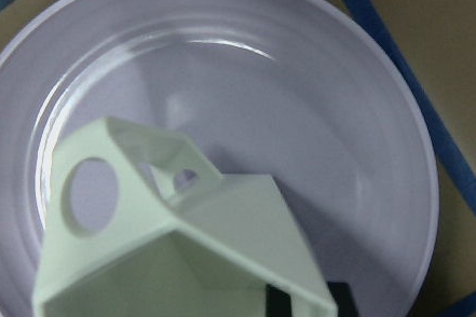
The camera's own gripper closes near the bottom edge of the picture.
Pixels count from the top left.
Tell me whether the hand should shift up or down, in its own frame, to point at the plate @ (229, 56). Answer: up
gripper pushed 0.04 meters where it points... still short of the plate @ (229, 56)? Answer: yes
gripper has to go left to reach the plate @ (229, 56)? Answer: yes
